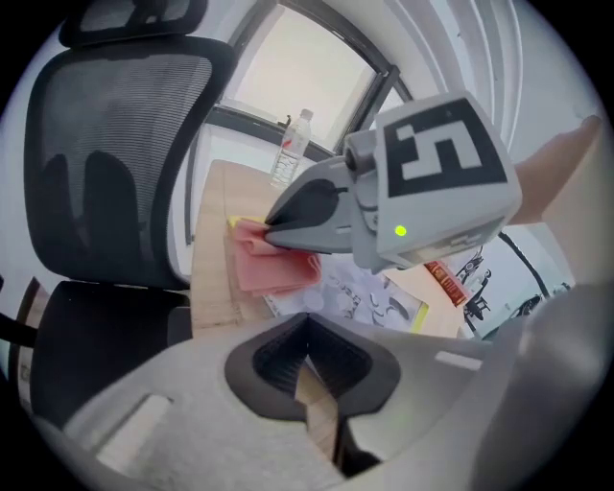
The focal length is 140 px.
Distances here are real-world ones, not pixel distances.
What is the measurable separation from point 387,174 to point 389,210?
25 mm

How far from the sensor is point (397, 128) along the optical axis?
7.7cm

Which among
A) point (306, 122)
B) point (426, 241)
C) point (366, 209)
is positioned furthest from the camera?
point (306, 122)

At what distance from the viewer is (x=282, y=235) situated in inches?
5.84

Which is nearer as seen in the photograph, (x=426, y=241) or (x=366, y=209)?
(x=426, y=241)

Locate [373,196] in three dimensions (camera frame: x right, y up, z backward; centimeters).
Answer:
(5.1, 3.6, -10.2)

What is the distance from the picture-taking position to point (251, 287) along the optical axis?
0.118 metres

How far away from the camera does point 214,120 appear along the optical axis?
20.05 inches

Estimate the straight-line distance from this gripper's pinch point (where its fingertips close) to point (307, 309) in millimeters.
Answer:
18

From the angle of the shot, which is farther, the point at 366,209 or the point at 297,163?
the point at 297,163

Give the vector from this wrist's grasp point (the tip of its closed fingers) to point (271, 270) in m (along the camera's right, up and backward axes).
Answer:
(-0.044, 0.025, -0.032)

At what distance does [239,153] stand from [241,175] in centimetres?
50.3

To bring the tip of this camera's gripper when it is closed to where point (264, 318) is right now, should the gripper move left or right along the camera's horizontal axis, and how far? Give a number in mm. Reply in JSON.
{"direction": "left", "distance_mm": 45}

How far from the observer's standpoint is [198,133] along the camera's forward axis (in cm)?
48.9

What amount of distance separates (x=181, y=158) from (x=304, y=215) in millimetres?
233

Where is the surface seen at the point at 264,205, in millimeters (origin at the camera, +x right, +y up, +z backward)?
(-86, 74, -279)

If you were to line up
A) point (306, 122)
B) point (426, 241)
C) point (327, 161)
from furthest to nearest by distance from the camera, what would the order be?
point (306, 122)
point (327, 161)
point (426, 241)

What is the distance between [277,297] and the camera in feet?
0.401

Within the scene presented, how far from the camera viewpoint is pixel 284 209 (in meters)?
0.154

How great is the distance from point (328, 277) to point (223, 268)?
118mm

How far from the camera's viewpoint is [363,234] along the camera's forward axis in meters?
0.112

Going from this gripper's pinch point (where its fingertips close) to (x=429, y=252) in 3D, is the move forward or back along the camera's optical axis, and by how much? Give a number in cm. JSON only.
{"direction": "back", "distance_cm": 2.9}

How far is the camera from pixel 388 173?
81 mm

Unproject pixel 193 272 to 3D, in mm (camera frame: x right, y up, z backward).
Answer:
(-107, -28, -114)

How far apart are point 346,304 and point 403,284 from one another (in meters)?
0.222

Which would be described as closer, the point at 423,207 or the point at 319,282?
the point at 423,207

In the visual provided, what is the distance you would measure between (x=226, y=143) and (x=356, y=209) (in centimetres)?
86.3
